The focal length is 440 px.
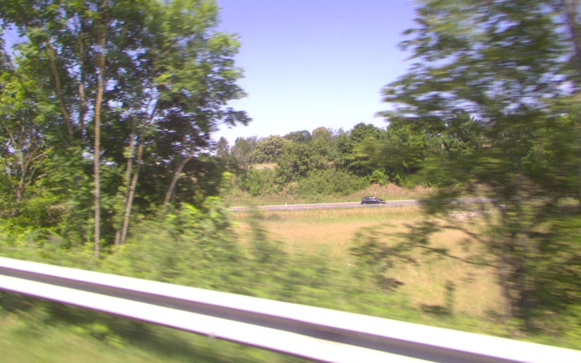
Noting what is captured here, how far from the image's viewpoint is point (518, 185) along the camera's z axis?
28.2 ft

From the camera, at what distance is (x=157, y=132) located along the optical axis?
14.7 m

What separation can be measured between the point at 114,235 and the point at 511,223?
10.9 m

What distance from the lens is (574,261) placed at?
815 centimetres

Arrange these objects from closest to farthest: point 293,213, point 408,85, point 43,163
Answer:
point 408,85 < point 43,163 < point 293,213

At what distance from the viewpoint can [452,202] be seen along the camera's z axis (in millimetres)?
11280

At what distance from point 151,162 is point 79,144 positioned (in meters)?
2.57

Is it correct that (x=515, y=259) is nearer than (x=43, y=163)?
Yes

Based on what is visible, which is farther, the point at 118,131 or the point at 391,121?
the point at 118,131

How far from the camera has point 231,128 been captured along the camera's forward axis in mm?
15982

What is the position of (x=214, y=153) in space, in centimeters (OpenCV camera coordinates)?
(-291, -104, 1681)

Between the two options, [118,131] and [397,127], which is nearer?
[397,127]

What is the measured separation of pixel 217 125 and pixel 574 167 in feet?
34.9

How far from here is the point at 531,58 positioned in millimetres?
7677

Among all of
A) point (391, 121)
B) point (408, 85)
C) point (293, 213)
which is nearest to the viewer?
point (408, 85)

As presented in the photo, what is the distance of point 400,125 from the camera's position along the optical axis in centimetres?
1004

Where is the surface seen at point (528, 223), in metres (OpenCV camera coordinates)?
(4.41, 0.74, 8.38)

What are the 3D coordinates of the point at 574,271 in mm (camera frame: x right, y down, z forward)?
(5656, 1726, 9041)

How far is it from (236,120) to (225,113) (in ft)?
1.83

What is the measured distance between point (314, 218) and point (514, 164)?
55399 millimetres

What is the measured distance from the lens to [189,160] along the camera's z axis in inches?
573

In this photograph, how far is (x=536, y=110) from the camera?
903 centimetres

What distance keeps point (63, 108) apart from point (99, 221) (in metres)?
3.73
